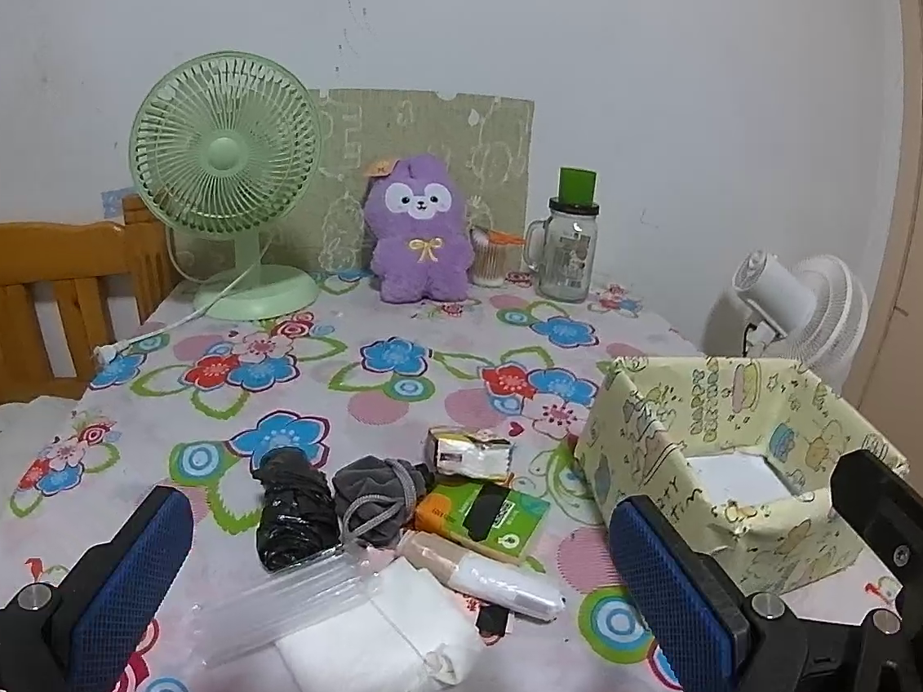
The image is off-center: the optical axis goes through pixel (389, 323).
Estimate the offset from the camera to the purple plush in m, expressed along x right, y down, z forward.
[0.020, -0.182, 0.649]
Estimate the camera-relative 3D coordinates of the fan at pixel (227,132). Units: m. Axes: x right, y down, z forward.
[-0.177, -0.223, 0.465]
